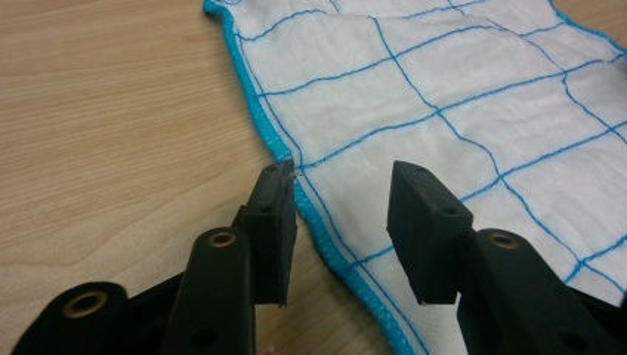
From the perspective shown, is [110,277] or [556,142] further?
[556,142]

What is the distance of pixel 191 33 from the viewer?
183 mm

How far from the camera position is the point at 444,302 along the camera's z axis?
78mm

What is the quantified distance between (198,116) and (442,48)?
160 millimetres

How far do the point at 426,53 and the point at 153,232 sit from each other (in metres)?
0.184

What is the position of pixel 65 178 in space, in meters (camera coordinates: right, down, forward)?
(-0.097, 0.000, 0.125)

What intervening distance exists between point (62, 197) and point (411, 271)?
12.7cm

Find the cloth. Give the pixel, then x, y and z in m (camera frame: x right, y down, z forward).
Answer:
(444, 82), at (0.077, -0.057, 0.189)

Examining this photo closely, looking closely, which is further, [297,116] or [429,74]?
[429,74]

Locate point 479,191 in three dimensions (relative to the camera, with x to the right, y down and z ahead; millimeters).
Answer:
(77, 6, 148)

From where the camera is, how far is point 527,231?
0.140 m

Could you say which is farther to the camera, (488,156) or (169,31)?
(169,31)

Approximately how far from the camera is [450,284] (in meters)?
0.076

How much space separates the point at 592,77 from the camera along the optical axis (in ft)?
0.699

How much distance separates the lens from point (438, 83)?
0.188 metres

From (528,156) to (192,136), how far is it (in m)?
0.166

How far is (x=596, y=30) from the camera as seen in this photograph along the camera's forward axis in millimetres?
249

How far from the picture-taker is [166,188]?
0.128 m
